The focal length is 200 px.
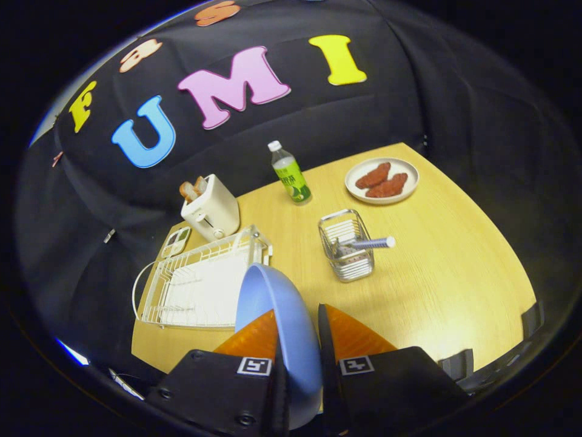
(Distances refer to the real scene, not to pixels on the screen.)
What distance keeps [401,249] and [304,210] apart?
290 mm

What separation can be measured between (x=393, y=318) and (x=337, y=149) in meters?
0.70

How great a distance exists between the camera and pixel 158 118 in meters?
0.54

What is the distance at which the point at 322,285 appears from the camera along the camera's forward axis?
0.35 metres

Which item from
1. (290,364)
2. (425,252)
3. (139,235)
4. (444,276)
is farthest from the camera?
(139,235)

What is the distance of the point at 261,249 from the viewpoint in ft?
1.52

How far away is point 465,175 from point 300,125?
0.78 meters

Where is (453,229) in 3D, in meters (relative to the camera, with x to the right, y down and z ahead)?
(0.322, 0.022, 0.297)

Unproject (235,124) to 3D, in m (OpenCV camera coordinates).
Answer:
(-0.206, -0.390, 0.623)

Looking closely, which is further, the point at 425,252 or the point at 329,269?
the point at 329,269

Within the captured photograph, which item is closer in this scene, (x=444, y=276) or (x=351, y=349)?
(x=351, y=349)

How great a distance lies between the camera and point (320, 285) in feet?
1.14

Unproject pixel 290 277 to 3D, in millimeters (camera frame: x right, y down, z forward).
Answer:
(-3, 138, 393)

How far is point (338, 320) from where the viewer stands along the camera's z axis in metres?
0.10

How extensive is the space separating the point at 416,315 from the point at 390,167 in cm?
45.1

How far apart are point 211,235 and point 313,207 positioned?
0.32m

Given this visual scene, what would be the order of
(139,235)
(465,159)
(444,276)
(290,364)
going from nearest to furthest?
(290,364) < (444,276) < (465,159) < (139,235)

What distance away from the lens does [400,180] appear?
1.457 ft

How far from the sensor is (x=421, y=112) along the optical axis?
2.039 ft

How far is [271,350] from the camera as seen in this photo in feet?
0.25

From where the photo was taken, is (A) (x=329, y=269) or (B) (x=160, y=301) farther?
(B) (x=160, y=301)

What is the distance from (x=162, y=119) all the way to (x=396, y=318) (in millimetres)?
957

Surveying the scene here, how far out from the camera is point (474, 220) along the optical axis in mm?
282
